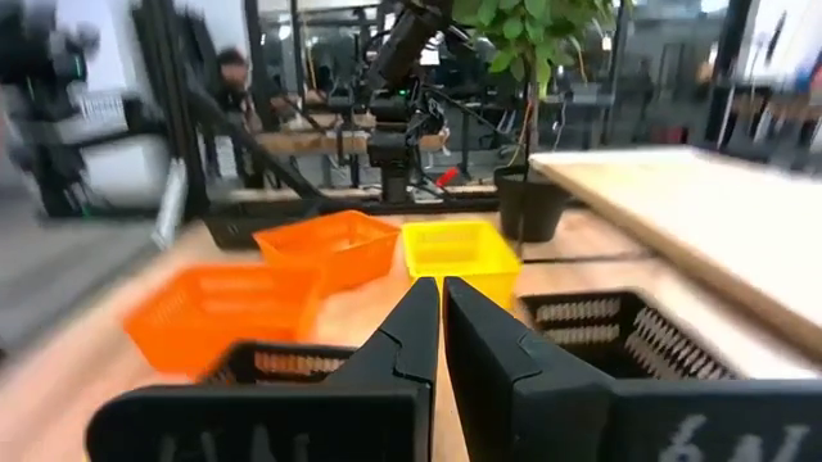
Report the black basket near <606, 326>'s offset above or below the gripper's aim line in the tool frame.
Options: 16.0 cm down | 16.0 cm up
16.0 cm down
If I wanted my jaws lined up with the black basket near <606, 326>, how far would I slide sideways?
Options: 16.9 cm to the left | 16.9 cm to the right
16.9 cm to the right
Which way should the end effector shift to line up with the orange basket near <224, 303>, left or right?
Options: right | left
left
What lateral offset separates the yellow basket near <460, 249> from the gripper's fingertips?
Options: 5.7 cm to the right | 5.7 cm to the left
5.7 cm to the right
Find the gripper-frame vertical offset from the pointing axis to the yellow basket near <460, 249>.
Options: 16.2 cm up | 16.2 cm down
16.2 cm down
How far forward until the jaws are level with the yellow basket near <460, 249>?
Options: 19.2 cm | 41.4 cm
41.4 cm
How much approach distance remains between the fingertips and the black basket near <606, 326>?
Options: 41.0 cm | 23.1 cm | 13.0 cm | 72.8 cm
23.1 cm
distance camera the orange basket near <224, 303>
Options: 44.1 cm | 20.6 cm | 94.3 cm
44.1 cm
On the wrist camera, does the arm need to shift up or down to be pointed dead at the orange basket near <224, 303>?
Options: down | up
down
